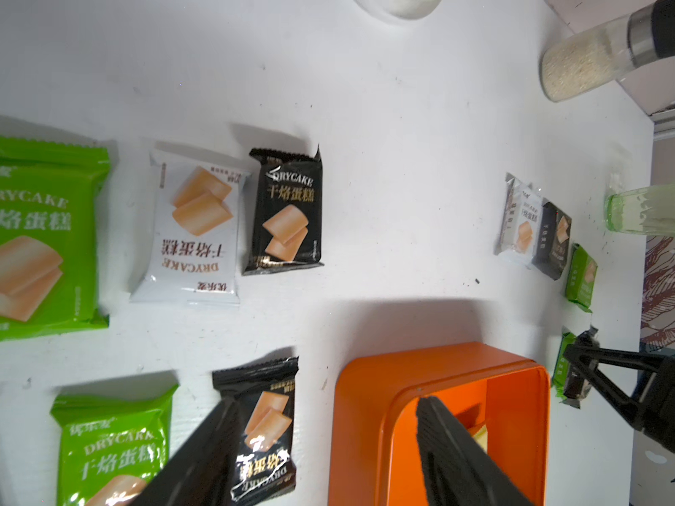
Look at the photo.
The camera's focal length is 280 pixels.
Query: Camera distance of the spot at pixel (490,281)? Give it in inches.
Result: ~12.1 inches
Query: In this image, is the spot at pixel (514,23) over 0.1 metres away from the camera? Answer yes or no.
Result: yes
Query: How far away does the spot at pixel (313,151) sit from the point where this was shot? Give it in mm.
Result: ~199 millimetres
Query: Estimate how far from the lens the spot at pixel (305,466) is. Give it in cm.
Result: ~20.3 centimetres
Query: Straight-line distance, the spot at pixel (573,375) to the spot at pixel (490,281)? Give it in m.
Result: ~0.123 metres
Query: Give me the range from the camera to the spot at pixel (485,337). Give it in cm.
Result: ~30.5 centimetres
